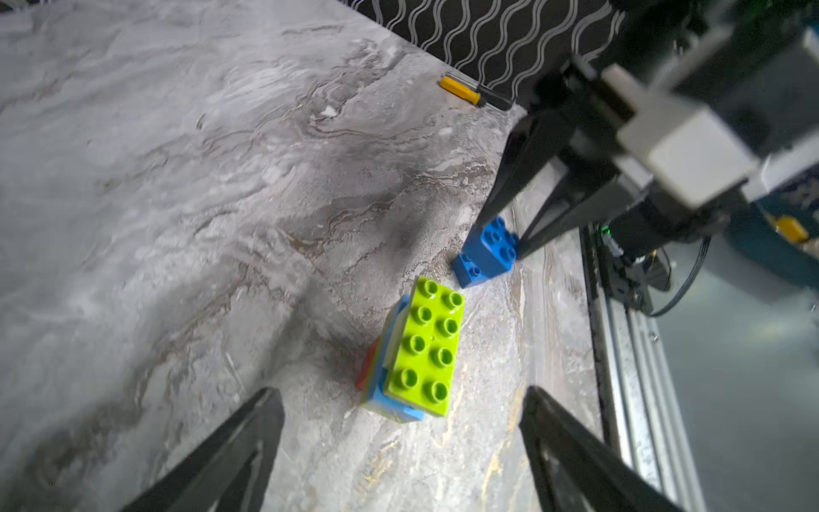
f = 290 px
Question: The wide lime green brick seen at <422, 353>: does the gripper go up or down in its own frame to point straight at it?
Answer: The gripper should go down.

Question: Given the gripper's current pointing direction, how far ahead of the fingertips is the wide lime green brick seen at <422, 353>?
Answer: It's 1.8 in.

